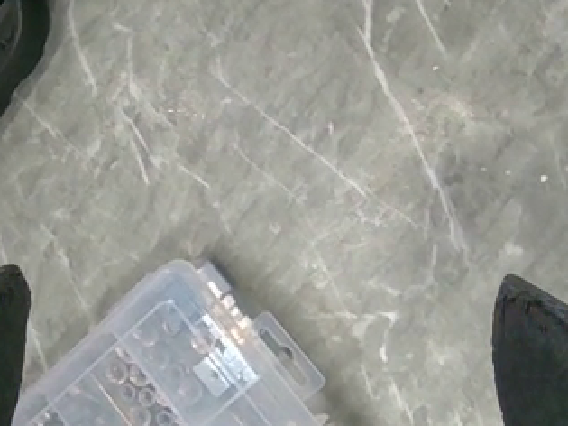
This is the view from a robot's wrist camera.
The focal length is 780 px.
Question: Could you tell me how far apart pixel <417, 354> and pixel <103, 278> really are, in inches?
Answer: About 6.6 inches apart.

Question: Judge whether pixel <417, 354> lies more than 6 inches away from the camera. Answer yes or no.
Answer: yes

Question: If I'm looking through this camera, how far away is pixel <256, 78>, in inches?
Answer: Depth: 14.8 inches.

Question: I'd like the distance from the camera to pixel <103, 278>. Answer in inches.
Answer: Estimated at 16.3 inches.

